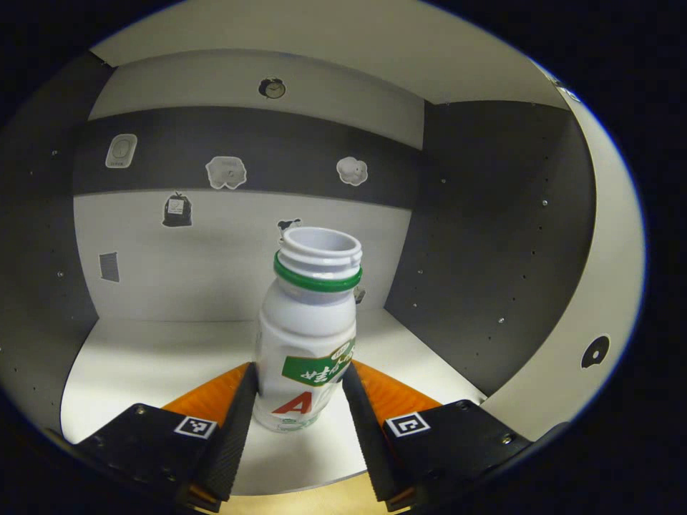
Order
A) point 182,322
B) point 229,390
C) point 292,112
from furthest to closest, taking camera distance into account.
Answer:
point 182,322 > point 292,112 > point 229,390

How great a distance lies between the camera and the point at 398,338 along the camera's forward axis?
0.331 m

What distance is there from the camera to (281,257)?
0.082 metres

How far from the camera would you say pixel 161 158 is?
0.161 meters

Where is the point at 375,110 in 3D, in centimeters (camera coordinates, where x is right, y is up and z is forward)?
(5.5, 22.3, 24.8)

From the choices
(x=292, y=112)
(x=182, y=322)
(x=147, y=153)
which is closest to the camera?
(x=147, y=153)

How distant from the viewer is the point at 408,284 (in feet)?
1.202

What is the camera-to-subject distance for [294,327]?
0.082 metres

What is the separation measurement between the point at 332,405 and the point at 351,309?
0.568 ft

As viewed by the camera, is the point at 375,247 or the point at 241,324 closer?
the point at 241,324

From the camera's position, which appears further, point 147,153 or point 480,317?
point 480,317

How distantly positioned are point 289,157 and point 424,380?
34.8cm

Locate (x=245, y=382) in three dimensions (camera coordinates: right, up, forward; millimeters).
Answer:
(-52, -81, 102)

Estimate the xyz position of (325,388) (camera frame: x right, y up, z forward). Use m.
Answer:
(-0.006, -0.078, 0.102)

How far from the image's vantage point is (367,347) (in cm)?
29.7

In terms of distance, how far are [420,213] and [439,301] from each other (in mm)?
151

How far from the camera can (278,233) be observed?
266 millimetres

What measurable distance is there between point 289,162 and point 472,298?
0.289 metres

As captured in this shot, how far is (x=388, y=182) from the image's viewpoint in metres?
0.306

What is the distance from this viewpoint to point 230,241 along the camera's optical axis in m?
0.242

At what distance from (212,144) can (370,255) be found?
274 millimetres

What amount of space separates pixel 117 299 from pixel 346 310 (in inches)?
12.79

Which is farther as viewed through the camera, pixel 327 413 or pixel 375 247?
pixel 375 247
